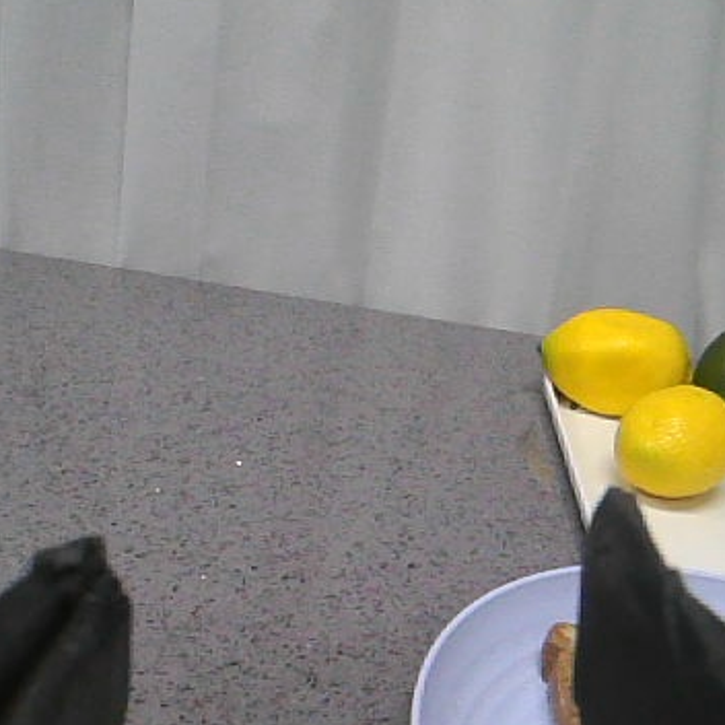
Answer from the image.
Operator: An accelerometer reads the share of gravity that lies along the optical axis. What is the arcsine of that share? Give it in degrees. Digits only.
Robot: 21
